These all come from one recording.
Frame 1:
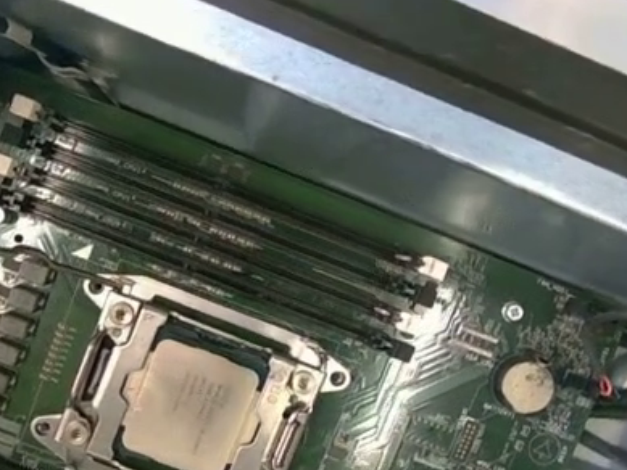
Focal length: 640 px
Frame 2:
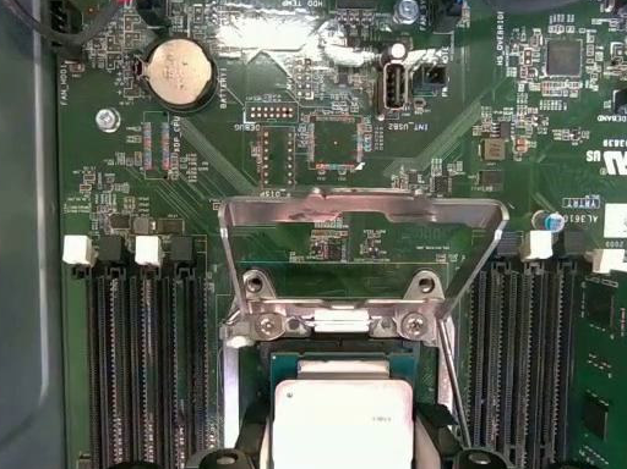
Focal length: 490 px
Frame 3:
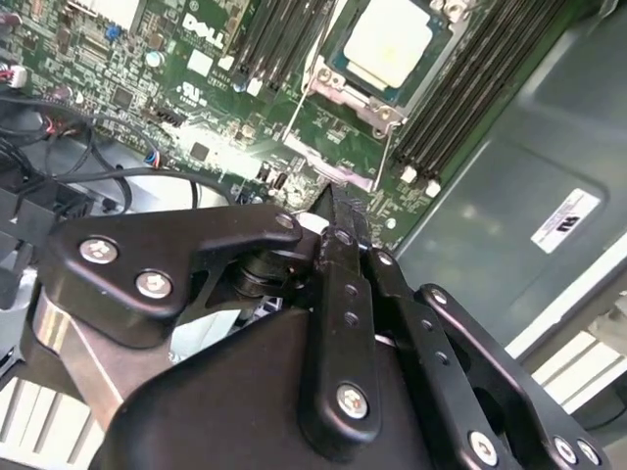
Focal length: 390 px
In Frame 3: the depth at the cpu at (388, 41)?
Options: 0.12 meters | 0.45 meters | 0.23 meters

0.23 meters

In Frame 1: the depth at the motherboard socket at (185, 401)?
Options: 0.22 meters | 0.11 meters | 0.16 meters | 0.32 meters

0.22 meters

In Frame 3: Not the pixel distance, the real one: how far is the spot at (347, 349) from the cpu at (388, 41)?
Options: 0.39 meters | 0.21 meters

0.21 meters

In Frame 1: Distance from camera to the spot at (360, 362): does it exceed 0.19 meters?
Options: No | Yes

Yes

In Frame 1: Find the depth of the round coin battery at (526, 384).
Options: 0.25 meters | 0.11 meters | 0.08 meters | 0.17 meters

0.25 meters

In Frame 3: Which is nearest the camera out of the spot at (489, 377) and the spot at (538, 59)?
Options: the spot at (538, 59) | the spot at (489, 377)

the spot at (489, 377)

